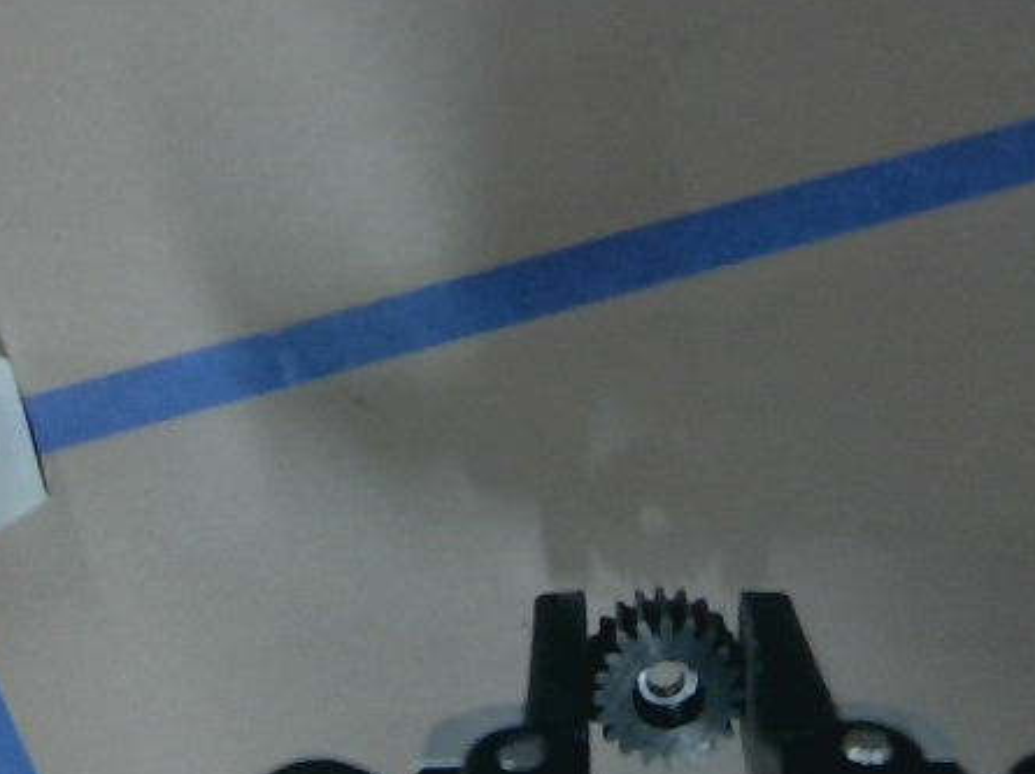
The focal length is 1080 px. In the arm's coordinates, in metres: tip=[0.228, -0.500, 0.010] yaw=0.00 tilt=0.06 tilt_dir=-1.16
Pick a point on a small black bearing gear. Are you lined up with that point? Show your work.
Small black bearing gear: at (661, 693)
Spot straight below the gripper: (662, 660)
Gap right in the picture ≈ -0.001 m
Gap up in the picture ≈ 0.002 m
Picture right, in the arm's axes = (cos(yaw), sin(yaw)) = (cos(0.00), sin(0.00)) = (1.000, 0.000)
Picture up, in the arm's axes = (-sin(yaw), cos(yaw)) = (0.000, 1.000)
Move = gap right × picture right + gap up × picture up = -0.001 × (1.000, 0.000) + 0.002 × (0.000, 1.000) = (-0.001, 0.002) m
Goal = tip + move = (0.228, -0.500) + (-0.001, 0.002) = (0.227, -0.498) m
Length of the move = √((-0.001)² + 0.002²) = 0.002 m
Lined up (within 0.02 m)? 0.002 < 0.02, so yes
